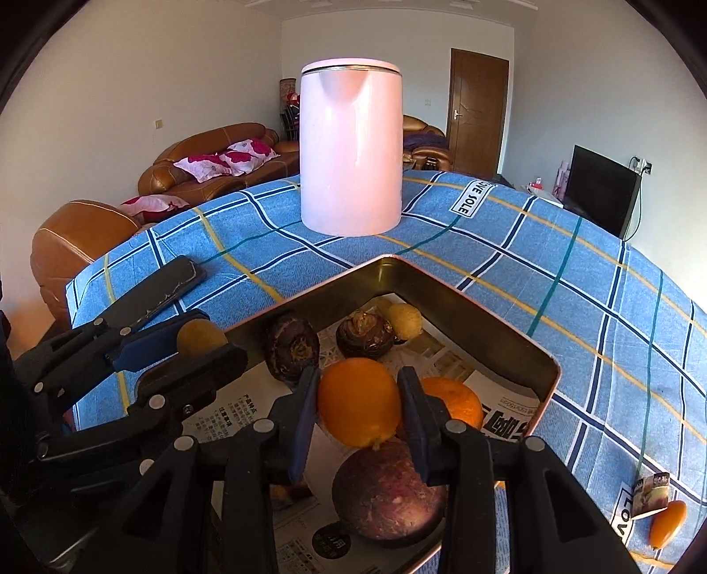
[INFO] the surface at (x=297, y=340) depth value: 6.2 inches
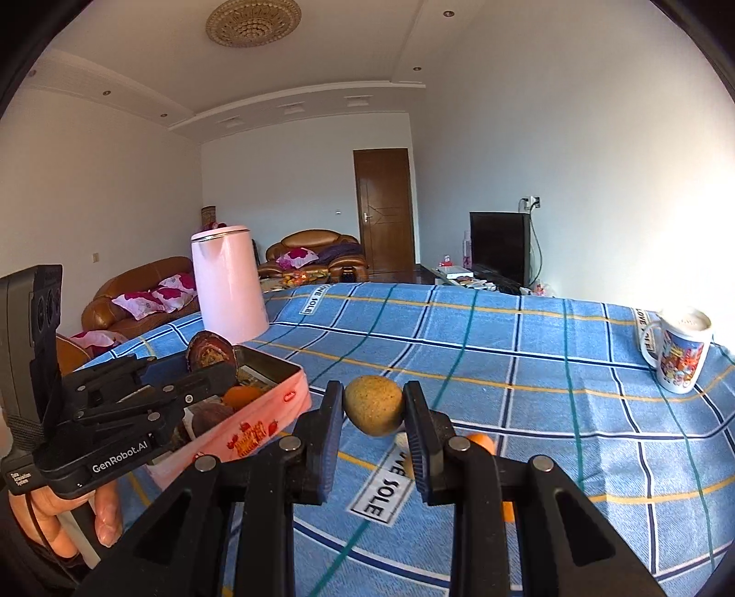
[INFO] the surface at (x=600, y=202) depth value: 35.3 inches
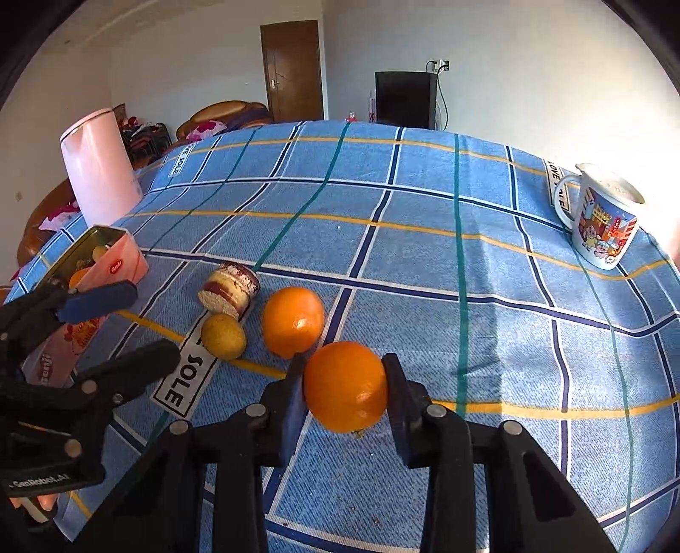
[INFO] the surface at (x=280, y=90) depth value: 121.3 inches
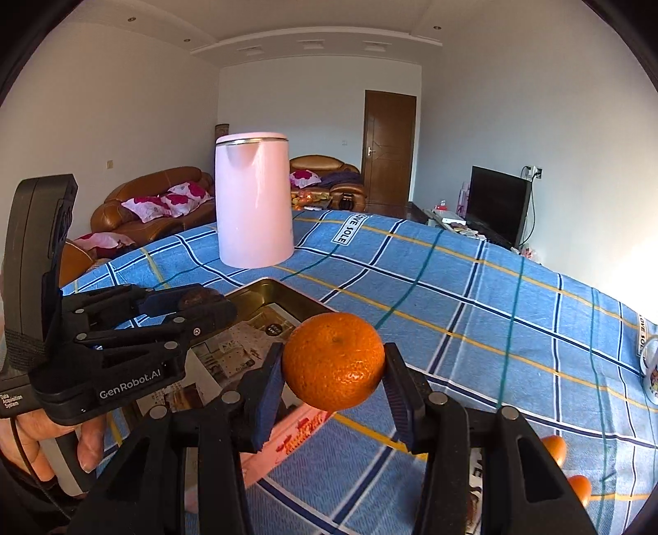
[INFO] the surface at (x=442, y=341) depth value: 10.1 inches
